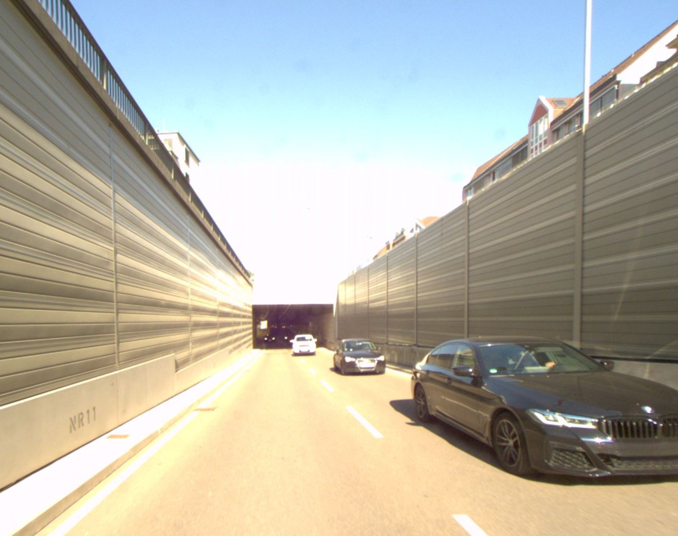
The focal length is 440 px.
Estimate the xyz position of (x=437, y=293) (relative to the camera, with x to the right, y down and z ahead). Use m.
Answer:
(3.34, 1.01, 16.33)

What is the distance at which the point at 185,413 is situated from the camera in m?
8.73

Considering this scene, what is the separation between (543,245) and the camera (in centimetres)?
1016

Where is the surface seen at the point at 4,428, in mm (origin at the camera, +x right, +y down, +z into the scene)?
(-3262, 1529, 3650)

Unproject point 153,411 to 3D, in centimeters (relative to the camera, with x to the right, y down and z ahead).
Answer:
(-394, 300, 842)

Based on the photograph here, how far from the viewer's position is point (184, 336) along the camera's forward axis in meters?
11.8

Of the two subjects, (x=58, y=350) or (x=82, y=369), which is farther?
(x=82, y=369)

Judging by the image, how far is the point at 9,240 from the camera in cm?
416

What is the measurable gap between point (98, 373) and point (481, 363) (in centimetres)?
672

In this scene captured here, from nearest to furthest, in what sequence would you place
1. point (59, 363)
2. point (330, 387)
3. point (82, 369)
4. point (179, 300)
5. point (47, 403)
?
point (47, 403)
point (59, 363)
point (82, 369)
point (179, 300)
point (330, 387)

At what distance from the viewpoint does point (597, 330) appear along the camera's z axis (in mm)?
8400

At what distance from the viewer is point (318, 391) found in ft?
42.8

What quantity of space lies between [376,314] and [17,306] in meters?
22.9

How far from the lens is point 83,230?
19.6ft

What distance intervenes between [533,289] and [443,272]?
5538mm

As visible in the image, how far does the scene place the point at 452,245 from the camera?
15262 millimetres

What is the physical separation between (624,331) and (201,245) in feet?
39.1

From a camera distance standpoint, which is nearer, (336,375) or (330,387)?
(330,387)

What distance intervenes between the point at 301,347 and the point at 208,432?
2776 cm

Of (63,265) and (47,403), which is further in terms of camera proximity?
(63,265)

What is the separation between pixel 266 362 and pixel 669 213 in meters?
23.2

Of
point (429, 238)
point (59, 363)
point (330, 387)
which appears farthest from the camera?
point (429, 238)

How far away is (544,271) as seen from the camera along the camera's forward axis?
395 inches
